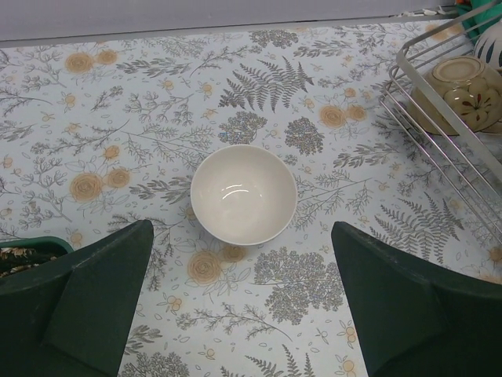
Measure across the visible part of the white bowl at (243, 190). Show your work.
Actual span ≈ 11.7 cm
Edge pixels: (190, 195), (296, 195)
Apparent span = 296 - 190 = 106 px
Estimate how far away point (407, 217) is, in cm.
41.5
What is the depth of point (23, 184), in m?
0.381
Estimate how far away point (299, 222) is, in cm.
39.8
